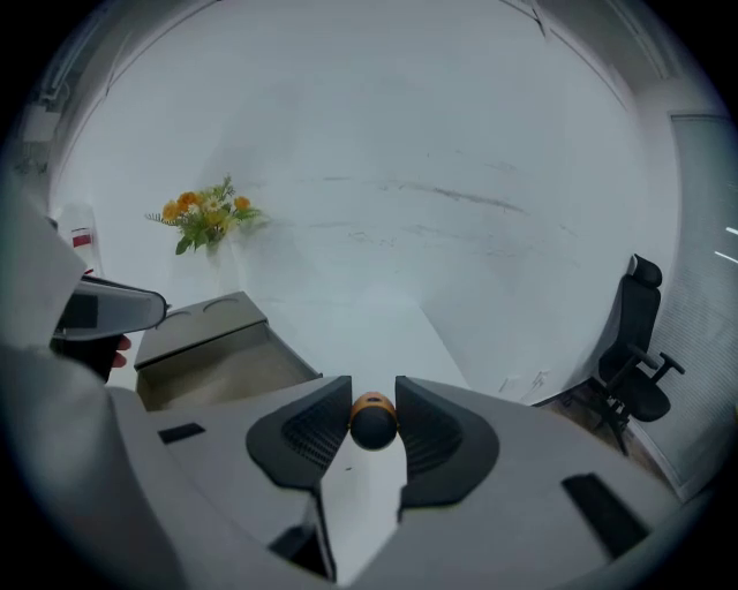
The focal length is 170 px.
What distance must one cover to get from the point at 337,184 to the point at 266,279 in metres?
0.305

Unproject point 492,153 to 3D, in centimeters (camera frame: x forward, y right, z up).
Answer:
(32.5, 31.0, 36.1)

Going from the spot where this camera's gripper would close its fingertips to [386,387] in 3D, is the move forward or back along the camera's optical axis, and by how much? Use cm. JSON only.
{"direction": "forward", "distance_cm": 12.1}

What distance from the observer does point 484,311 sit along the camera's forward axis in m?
0.490

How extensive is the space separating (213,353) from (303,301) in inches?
10.37

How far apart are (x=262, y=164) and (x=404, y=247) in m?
0.409

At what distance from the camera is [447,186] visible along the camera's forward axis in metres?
0.362

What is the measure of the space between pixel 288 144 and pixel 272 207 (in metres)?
0.158

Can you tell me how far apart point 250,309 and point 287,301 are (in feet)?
0.534

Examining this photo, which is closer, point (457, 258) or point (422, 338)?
point (422, 338)

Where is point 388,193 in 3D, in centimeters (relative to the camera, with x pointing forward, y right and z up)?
(36.8, 3.5, 23.1)

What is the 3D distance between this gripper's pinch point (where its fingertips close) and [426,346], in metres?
0.238

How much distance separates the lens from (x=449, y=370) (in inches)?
10.13

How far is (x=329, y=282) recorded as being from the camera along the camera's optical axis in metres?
0.446

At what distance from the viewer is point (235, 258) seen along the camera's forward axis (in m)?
0.409

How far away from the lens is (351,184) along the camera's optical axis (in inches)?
14.12

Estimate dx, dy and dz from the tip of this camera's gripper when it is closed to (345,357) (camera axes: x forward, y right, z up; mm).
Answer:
(174, -39, -54)

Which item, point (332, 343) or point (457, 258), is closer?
point (332, 343)

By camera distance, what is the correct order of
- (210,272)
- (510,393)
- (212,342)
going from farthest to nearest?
(510,393), (210,272), (212,342)

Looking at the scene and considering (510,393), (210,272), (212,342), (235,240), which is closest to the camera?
(212,342)

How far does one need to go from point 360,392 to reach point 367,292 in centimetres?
27.7

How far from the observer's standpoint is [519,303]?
1.592ft

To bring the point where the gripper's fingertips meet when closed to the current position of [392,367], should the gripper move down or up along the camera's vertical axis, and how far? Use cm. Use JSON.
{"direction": "down", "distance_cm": 6.4}

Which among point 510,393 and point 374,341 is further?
point 510,393

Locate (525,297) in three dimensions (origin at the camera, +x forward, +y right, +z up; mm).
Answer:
(478, 511, -14)

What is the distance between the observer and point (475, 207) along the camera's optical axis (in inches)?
14.96

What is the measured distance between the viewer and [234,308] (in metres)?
0.293
